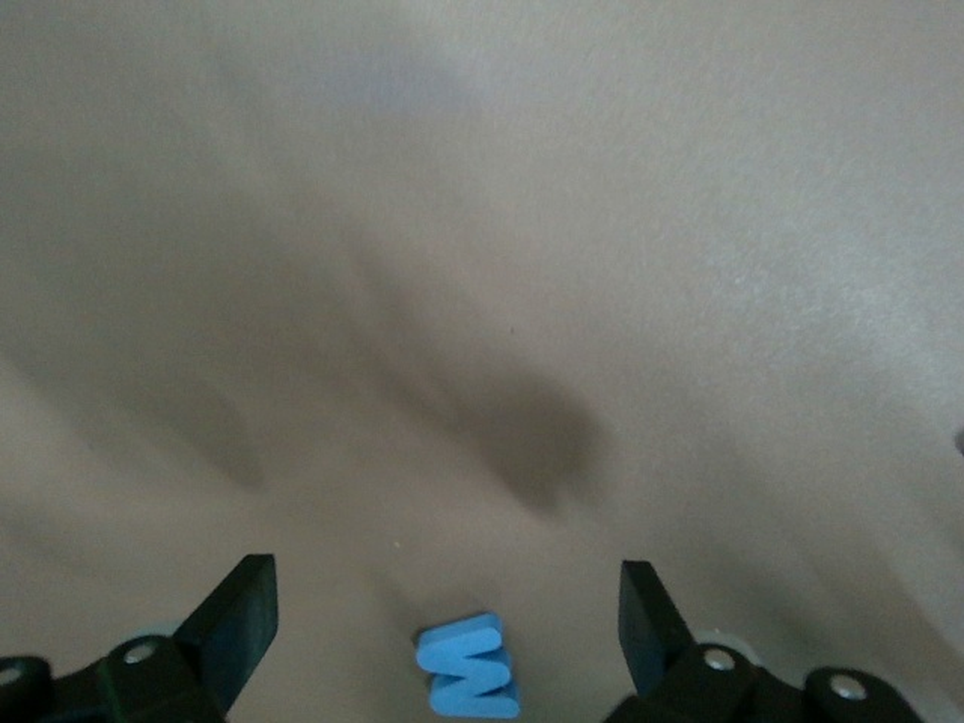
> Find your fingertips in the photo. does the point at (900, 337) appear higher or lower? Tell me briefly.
The point at (900, 337) is higher in the photo.
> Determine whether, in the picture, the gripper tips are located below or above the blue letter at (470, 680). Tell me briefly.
The gripper tips appear above the blue letter at (470, 680) in the picture.
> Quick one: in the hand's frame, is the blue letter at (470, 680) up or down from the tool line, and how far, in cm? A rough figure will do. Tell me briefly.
It's 5 centimeters down.
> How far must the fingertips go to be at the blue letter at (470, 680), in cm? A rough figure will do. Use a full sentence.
The separation between the fingertips and the blue letter at (470, 680) measures 6 centimeters.
